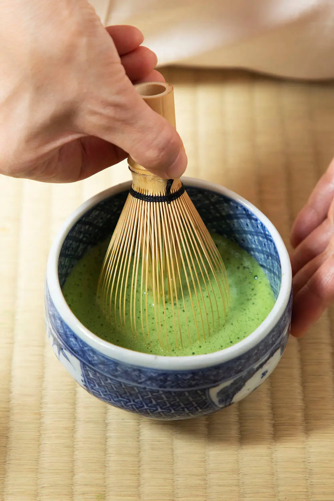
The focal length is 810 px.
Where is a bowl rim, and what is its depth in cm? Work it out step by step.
Pixel: (152, 357)
Opposite edges: (45, 285), (288, 299)
Size in the image = sqrt((288 - 45)**2 + (299 - 285)**2) = 243 px
Physical size ~ 10.6 cm
Depth = focal length * physical size / size in the image = 810 * 10.6 / 243 = 35.3 cm
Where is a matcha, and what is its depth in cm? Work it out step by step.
Pixel: (229, 329)
Opposite edges: (68, 305), (274, 301)
Size in the image = sqrt((274 - 68)**2 + (305 - 301)**2) = 206 px
Physical size ~ 10.4 cm
Depth = focal length * physical size / size in the image = 810 * 10.4 / 206 = 40.9 cm
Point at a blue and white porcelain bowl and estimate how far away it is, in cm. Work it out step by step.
Pixel: (169, 372)
Opposite edges: (49, 336), (291, 296)
Size in the image = sqrt((291 - 49)**2 + (336 - 296)**2) = 245 px
Physical size ~ 10.9 cm
Depth = focal length * physical size / size in the image = 810 * 10.9 / 245 = 36.0 cm
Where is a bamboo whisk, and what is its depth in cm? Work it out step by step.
Pixel: (162, 257)
Opposite edges: (148, 82), (167, 349)
Size in the image = sqrt((167 - 148)**2 + (349 - 82)**2) = 268 px
Physical size ~ 13.2 cm
Depth = focal length * physical size / size in the image = 810 * 13.2 / 268 = 39.9 cm
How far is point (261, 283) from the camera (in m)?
0.415
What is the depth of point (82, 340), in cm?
34.8
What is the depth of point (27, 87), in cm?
34.5
